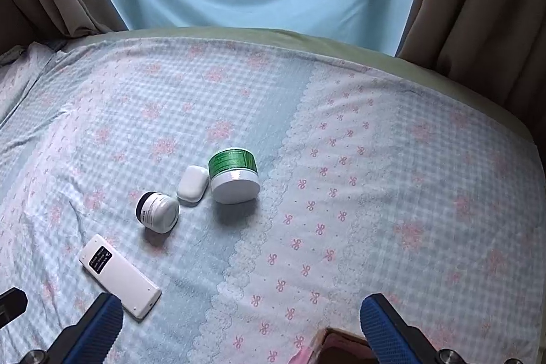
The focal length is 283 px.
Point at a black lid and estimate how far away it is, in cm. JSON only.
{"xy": [142, 207], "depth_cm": 38.7}
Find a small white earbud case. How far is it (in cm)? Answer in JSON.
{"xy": [192, 184], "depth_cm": 43.0}
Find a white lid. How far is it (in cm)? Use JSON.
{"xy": [235, 176], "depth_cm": 36.1}
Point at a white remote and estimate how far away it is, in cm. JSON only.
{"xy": [119, 276], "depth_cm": 39.2}
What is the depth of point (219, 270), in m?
0.381
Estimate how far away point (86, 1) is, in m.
0.730
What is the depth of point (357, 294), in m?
0.332
